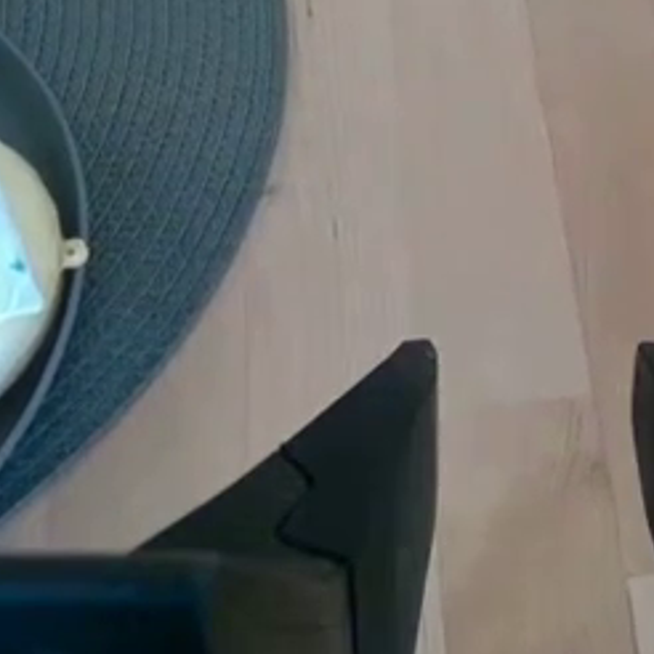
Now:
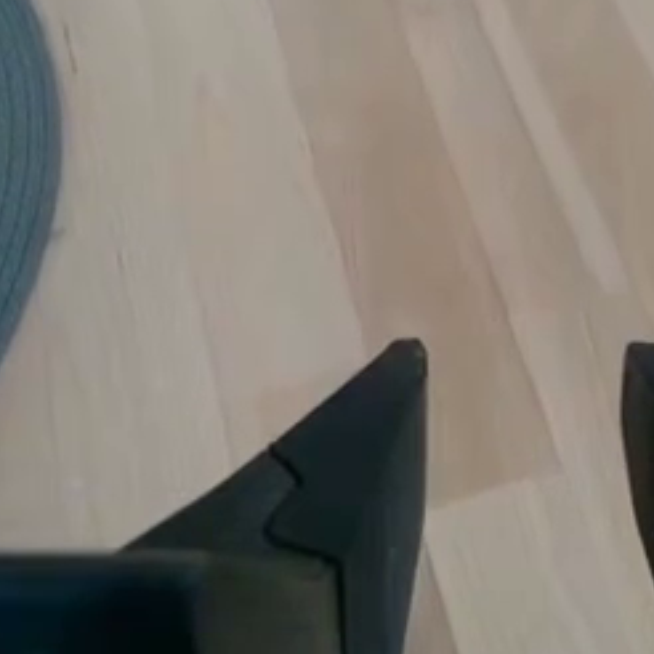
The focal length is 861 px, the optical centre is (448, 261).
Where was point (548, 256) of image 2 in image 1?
out of view
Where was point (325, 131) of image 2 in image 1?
[566, 125]
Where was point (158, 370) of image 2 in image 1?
[362, 360]
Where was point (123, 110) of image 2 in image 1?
[356, 66]
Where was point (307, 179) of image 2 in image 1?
[541, 175]
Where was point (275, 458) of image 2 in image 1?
on the gripper
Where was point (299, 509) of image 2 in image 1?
on the gripper
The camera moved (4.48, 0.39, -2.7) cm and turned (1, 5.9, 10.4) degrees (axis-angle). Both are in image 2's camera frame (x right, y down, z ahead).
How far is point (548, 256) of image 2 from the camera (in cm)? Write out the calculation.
Same point in image 1: out of view, so can't triangulate
Depth: about 29.1 cm
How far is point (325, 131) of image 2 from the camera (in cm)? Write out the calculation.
Same point in image 1: (566, 125)
Lens distortion: small
Corrected for the turn = (566, 125) rotated by (-1, -5.9, -10.4) degrees = (452, 130)
Disparity in x = 452 - 325 = 127 px
Pixels from centre = 452 - 448 = 4 px
Depth = (focal length * move right - pixels from centre * move ahead) / disparity = (861 * 4.48 - 4 * (-2.7)) / 127 = (3857.28 - (-10.8)) / 127 = 3868.08 / 127 = 30.5 cm
